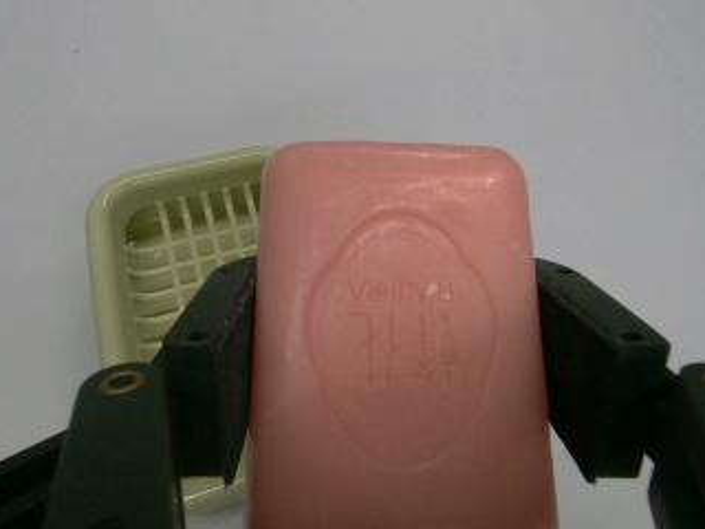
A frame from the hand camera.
Give the pixel coordinates of the soap. Not visible? Then just say 'NOT_FOUND'. (397, 331)
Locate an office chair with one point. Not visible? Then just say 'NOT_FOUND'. NOT_FOUND
